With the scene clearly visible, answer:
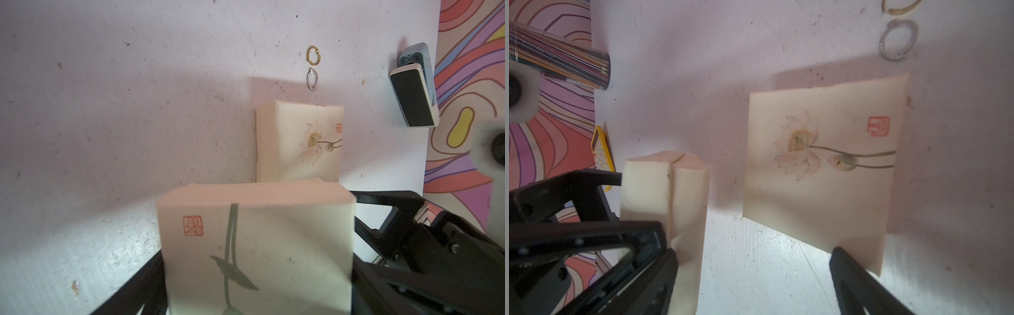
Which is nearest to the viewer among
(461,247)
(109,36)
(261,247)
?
(261,247)

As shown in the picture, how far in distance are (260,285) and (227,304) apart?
1.7 centimetres

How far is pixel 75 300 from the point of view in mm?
111

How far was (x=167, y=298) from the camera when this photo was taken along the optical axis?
0.251 feet

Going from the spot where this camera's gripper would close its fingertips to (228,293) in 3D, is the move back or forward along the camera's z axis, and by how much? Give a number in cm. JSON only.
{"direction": "back", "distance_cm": 2.0}

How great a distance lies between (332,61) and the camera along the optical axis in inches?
8.32

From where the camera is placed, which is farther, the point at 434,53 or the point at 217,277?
the point at 434,53

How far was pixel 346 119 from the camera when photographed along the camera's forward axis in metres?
0.241

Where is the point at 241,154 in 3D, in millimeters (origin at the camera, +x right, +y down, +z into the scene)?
(-11, 0, 160)

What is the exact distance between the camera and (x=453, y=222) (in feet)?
0.494

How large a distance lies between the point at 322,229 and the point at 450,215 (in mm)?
171

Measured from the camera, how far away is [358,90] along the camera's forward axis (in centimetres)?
24.9

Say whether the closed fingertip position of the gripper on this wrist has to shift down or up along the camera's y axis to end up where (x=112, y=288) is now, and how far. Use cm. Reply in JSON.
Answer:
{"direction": "down", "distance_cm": 3.5}

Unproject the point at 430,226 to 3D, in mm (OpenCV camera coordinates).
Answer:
(163, 62, 161)

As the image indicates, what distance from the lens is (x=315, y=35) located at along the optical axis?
7.56 inches

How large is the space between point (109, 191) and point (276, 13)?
189 millimetres

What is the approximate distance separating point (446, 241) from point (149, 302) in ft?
0.713

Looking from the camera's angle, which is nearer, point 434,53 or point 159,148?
point 159,148

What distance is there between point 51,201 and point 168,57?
10.6 cm

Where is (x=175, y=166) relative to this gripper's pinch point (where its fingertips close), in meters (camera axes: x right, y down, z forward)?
(-0.058, -0.042, 0.037)

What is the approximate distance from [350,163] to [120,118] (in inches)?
10.67

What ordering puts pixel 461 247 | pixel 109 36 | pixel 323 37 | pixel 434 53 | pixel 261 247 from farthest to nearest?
1. pixel 434 53
2. pixel 323 37
3. pixel 461 247
4. pixel 109 36
5. pixel 261 247

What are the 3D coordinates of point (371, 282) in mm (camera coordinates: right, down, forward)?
(45, 46, 67)

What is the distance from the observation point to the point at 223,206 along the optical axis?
7.2 cm

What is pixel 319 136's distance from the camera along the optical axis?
0.160 metres

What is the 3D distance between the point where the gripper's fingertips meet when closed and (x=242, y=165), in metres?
0.080

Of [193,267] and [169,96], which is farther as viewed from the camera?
[169,96]
